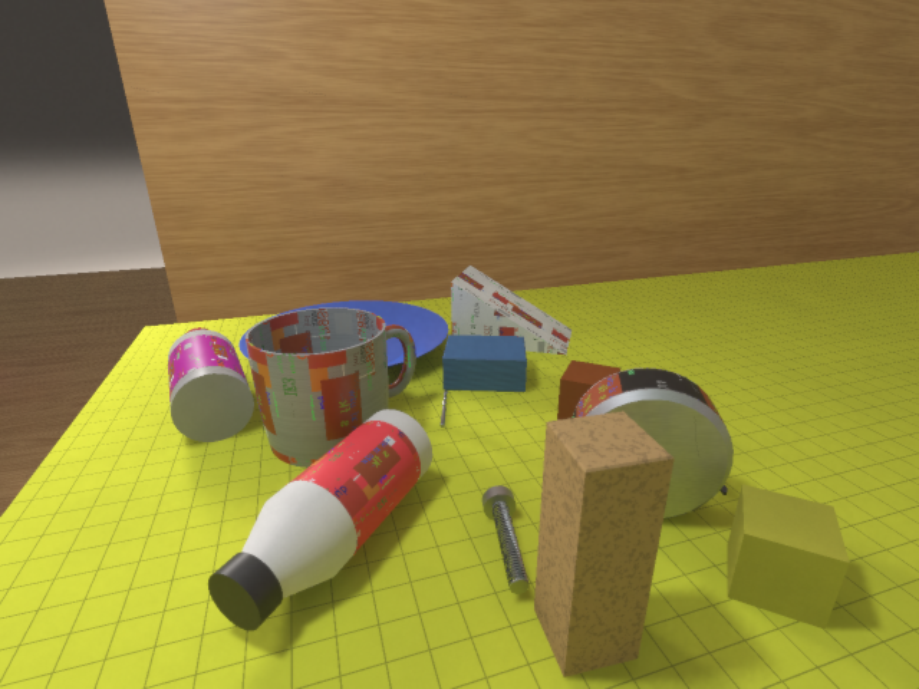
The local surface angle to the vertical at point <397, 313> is 62 degrees.
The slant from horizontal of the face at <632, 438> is 0 degrees.
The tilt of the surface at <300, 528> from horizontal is 39 degrees.
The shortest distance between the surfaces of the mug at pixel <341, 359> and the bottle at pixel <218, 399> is 10 millimeters.
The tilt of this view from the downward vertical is 68 degrees.
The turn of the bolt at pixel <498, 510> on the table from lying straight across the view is 85 degrees.
